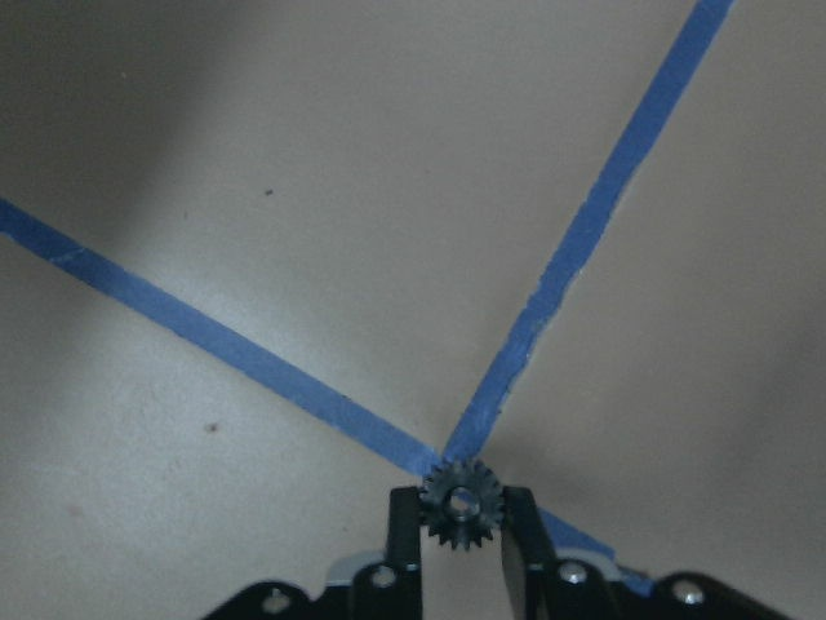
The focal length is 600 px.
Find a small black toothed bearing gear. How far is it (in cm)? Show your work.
Pixel: (460, 494)
Edges: (456, 461), (468, 548)
Span in the image = √((468 − 456)² + (548 − 461)²) = 88 px
Real span ≈ 2.1 cm
Depth = focal length × real span / span in the image = 600 × 2.1 / 88 = 14.3 cm
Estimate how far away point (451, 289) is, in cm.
18.7
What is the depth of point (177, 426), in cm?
18.9
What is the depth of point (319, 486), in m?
0.186
